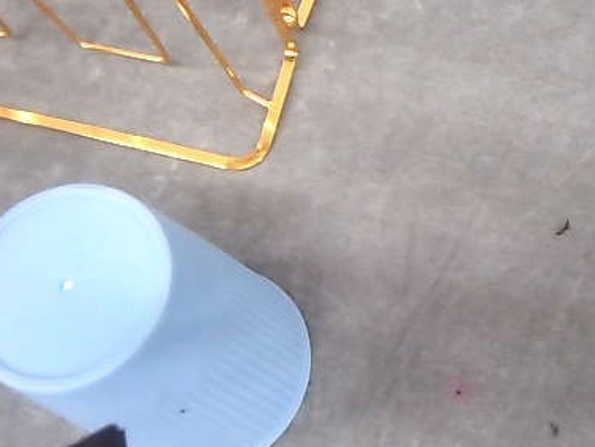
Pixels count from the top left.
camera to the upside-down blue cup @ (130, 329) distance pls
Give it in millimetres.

183 mm

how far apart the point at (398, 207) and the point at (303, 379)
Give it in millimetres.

82 mm

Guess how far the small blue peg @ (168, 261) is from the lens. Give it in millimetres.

not visible

